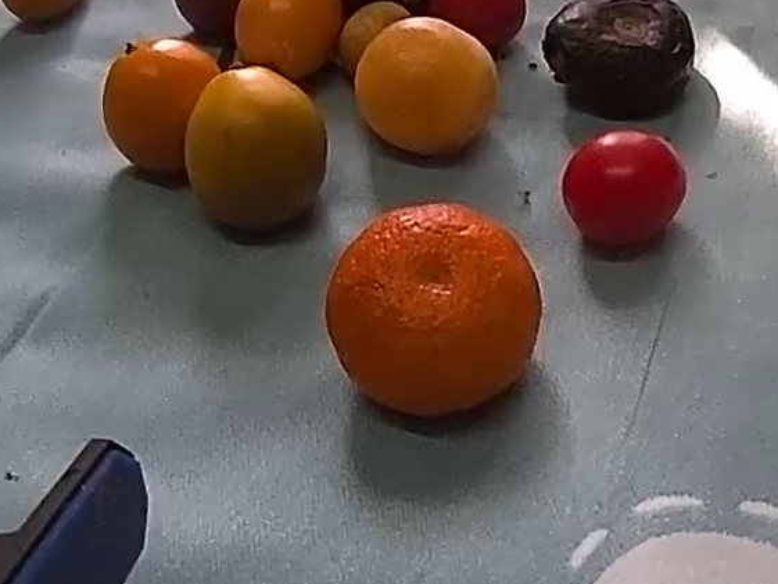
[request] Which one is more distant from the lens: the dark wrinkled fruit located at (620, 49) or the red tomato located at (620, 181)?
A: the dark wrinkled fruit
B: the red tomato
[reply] A
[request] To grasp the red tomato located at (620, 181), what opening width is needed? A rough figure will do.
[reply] 3 cm
